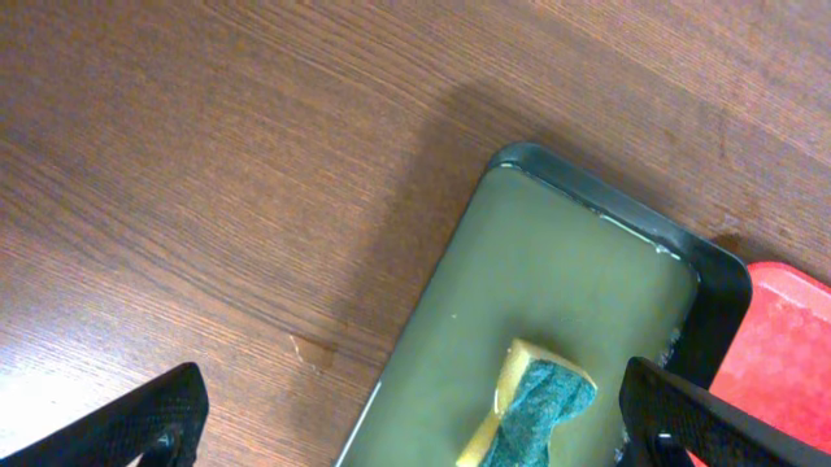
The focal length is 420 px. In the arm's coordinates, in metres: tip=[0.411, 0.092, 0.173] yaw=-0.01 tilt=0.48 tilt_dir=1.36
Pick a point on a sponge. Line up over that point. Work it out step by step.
Sponge: pixel (547, 388)
Going straight down, the gripper lands at: (387, 289)
Offset right in the picture ≈ 0.097 m
Offset up in the picture ≈ -0.057 m
Picture right, in the arm's axes = (cos(yaw), sin(yaw)) = (cos(-0.01), sin(-0.01)) = (1.000, -0.010)
Picture up, in the arm's axes = (-sin(yaw), cos(yaw)) = (0.010, 1.000)
Move = offset right · picture right + offset up · picture up = 0.097 · (1.000, -0.010) + (-0.057) · (0.010, 1.000) = (0.096, -0.058) m
Target = tip + move = (0.411, 0.092) + (0.096, -0.058) = (0.507, 0.034) m
Length of the move = √(0.096² + (-0.058)²) = 0.112 m
Lined up before moving (within 0.02 m)? 0.112 ≥ 0.02, so no
